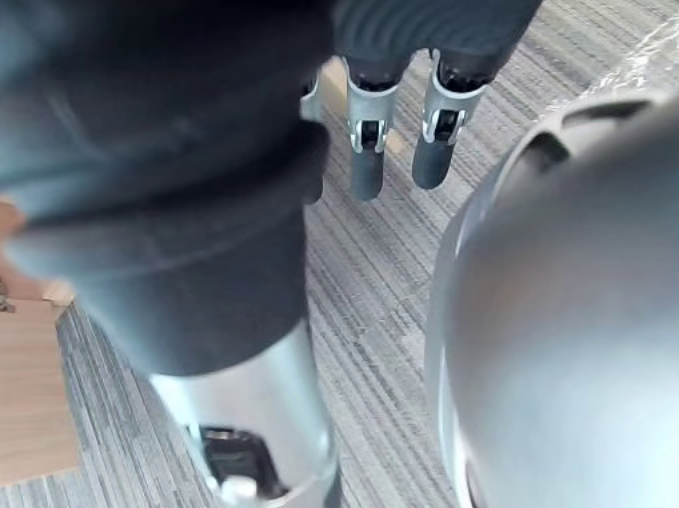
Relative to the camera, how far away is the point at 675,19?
0.53 m

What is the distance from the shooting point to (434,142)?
0.18 m

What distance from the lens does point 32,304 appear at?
38.93 inches

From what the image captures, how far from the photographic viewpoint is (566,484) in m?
0.09

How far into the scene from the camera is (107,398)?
36.60 inches

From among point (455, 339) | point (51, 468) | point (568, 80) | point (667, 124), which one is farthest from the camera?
point (51, 468)

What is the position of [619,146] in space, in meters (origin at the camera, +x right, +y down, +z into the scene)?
(0.062, -0.024, 0.095)

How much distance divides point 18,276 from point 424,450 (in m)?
1.08

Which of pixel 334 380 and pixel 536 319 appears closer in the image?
pixel 536 319

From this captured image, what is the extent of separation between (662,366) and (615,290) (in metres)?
0.02

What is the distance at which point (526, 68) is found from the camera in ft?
1.99

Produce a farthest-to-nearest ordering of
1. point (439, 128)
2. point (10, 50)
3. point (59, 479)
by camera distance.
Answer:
point (59, 479) > point (439, 128) > point (10, 50)

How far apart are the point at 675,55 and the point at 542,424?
0.63 meters

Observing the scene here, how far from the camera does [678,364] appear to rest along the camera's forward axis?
0.07 metres

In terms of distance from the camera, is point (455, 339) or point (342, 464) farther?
point (342, 464)

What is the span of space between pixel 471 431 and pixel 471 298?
38mm

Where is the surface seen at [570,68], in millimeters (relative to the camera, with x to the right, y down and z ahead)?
(307, -246, 578)

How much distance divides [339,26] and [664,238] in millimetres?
70

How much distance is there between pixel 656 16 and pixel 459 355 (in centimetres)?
64.2

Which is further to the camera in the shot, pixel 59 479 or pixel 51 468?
pixel 59 479

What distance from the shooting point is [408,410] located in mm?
586

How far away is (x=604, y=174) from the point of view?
3.67 inches

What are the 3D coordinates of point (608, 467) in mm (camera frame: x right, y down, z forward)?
(53, 42, 79)
